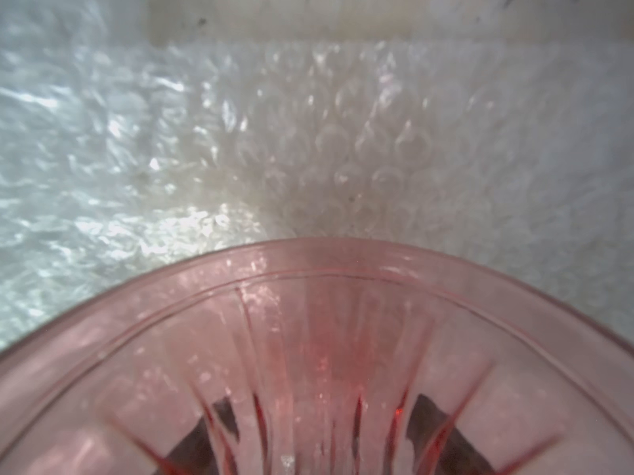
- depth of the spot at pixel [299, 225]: 8.8 cm
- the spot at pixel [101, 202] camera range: 9.3 cm
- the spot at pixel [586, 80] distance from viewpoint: 6.7 cm
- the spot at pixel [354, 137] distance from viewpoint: 7.7 cm
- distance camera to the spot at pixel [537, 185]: 7.6 cm
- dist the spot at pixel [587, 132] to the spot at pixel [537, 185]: 1.6 cm
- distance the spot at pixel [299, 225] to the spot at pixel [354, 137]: 3.1 cm
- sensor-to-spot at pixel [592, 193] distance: 7.5 cm
